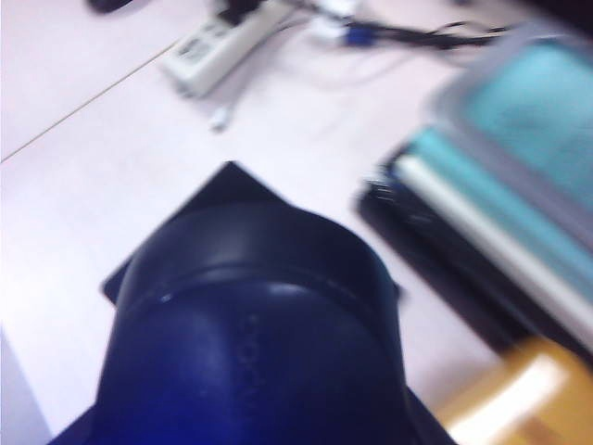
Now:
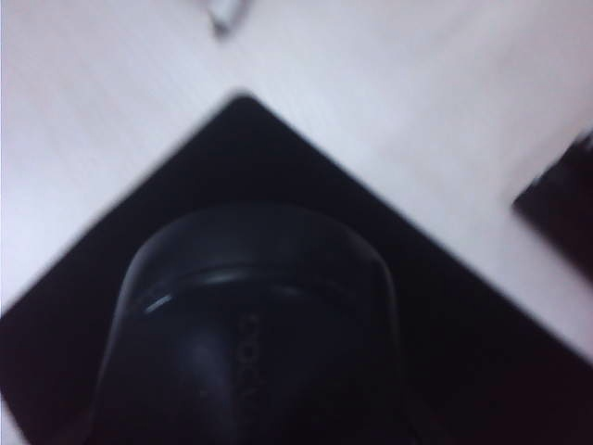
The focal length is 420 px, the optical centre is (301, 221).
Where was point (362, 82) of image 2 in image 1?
[290, 158]
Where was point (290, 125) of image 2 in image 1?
[255, 179]
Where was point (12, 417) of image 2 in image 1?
hidden
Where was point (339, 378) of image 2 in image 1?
moved
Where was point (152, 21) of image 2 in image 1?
[180, 124]
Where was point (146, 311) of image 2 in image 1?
on the gripper
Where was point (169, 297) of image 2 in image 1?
on the gripper
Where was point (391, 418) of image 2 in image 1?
on the gripper
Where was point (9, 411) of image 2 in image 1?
hidden
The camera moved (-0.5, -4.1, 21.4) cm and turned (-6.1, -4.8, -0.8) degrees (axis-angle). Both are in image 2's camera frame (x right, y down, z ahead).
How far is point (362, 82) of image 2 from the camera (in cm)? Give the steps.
Same point in image 1: (290, 158)
Lens distortion: small
Corrected for the turn = (290, 158) rotated by (6.1, 4.8, 0.8) degrees = (327, 111)
Parallax in x = 327 − 362 = -35 px
Pixels from centre = 327 − 301 = 26 px
Depth = (focal length × move right − pixels from centre × move ahead) ÷ parallax = (420 × (-0.5) − 26 × 21.4) ÷ (-35) = (-210 − 556.4) ÷ (-35) = -766.4 ÷ (-35) = 21.9 cm
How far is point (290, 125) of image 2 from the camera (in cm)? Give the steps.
Same point in image 1: (255, 179)
Lens distortion: small
Corrected for the turn = (255, 179) rotated by (6.1, 4.8, 0.8) degrees = (291, 133)
Parallax in y = 133 − 125 = 8 px, too small to triangulate
Estimated depth ≈ 20.9 cm
